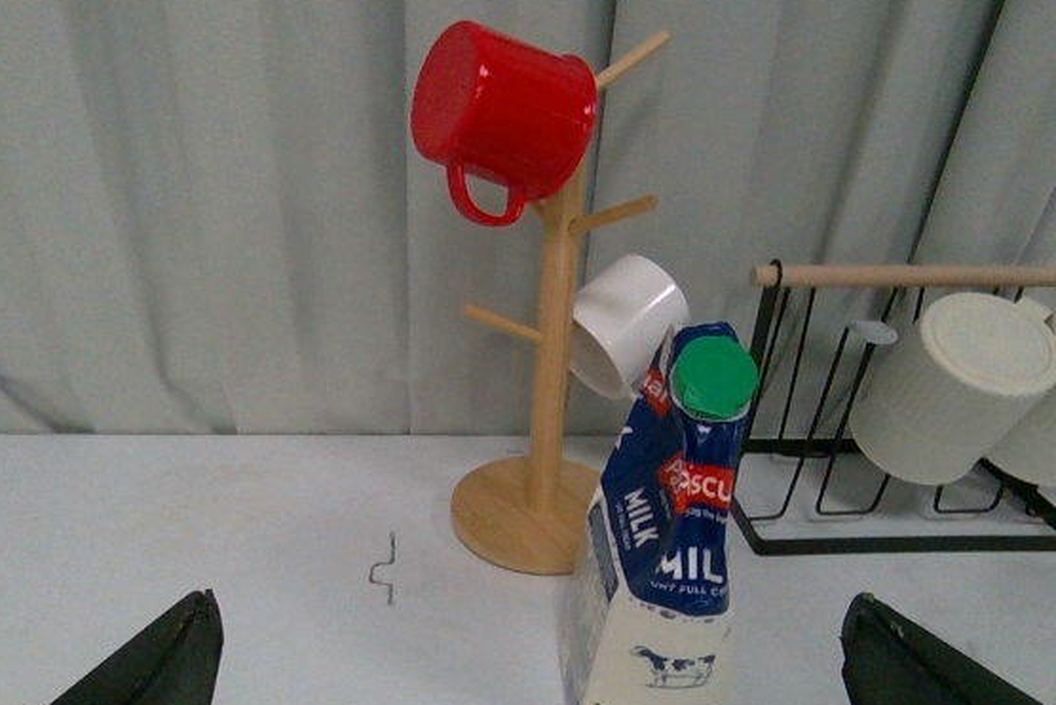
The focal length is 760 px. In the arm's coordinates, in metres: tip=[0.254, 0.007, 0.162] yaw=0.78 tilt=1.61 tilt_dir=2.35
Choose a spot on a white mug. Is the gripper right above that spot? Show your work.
White mug: at (973, 365)
Spot straight below the gripper: below the image
Gap right in the image: about 0.280 m
Gap up in the image: about 0.303 m
Image right, in the arm's axes = (cos(yaw), sin(yaw)) = (cos(0.78), sin(0.78)) = (0.711, 0.703)
Image up, in the arm's axes = (-sin(yaw), cos(yaw)) = (-0.703, 0.711)
Move = gap right * image right + gap up * image up = 0.280 * (0.711, 0.703) + 0.303 * (-0.703, 0.711) = (-0.014, 0.412) m
New position = tip + move = (0.254, 0.007) + (-0.014, 0.412) = (0.240, 0.419) m
Length of the move = sqrt((-0.014)^2 + 0.412^2) = 0.412 m
Lined up (within 0.02 m)? 0.412 >= 0.02, so no
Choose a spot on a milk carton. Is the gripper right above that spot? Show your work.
Milk carton: at (644, 635)
Spot straight below the gripper: below the image
Gap right in the image: about 0.077 m
Gap up in the image: about 0.163 m
Image right, in the arm's axes = (cos(yaw), sin(yaw)) = (cos(0.78), sin(0.78)) = (0.711, 0.703)
Image up, in the arm's axes = (-sin(yaw), cos(yaw)) = (-0.703, 0.711)
Move = gap right * image right + gap up * image up = 0.077 * (0.711, 0.703) + 0.163 * (-0.703, 0.711) = (-0.060, 0.170) m
New position = tip + move = (0.254, 0.007) + (-0.060, 0.170) = (0.194, 0.177) m
Length of the move = sqrt((-0.060)^2 + 0.170^2) = 0.180 m
Lined up (within 0.02 m)? 0.180 >= 0.02, so no
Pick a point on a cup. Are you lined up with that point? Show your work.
Cup: at (500, 109)
Spot straight below the gripper: below the image
Gap right in the image: about 0.014 m
Gap up in the image: about 0.296 m
Image right, in the arm's axes = (cos(yaw), sin(yaw)) = (cos(0.78), sin(0.78)) = (0.711, 0.703)
Image up, in the arm's axes = (-sin(yaw), cos(yaw)) = (-0.703, 0.711)
Move = gap right * image right + gap up * image up = 0.014 * (0.711, 0.703) + 0.296 * (-0.703, 0.711) = (-0.198, 0.220) m
New position = tip + move = (0.254, 0.007) + (-0.198, 0.220) = (0.056, 0.227) m
Length of the move = sqrt((-0.198)^2 + 0.220^2) = 0.296 m
Lined up (within 0.02 m)? 0.296 >= 0.02, so no
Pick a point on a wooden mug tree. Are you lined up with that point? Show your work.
Wooden mug tree: at (521, 504)
Spot straight below the gripper: below the image
Gap right in the image: about 0.046 m
Gap up in the image: about 0.368 m
Image right, in the arm's axes = (cos(yaw), sin(yaw)) = (cos(0.78), sin(0.78)) = (0.711, 0.703)
Image up, in the arm's axes = (-sin(yaw), cos(yaw)) = (-0.703, 0.711)
Move = gap right * image right + gap up * image up = 0.046 * (0.711, 0.703) + 0.368 * (-0.703, 0.711) = (-0.226, 0.294) m
New position = tip + move = (0.254, 0.007) + (-0.226, 0.294) = (0.028, 0.301) m
Length of the move = sqrt((-0.226)^2 + 0.294^2) = 0.371 m
Lined up (within 0.02 m)? 0.371 >= 0.02, so no
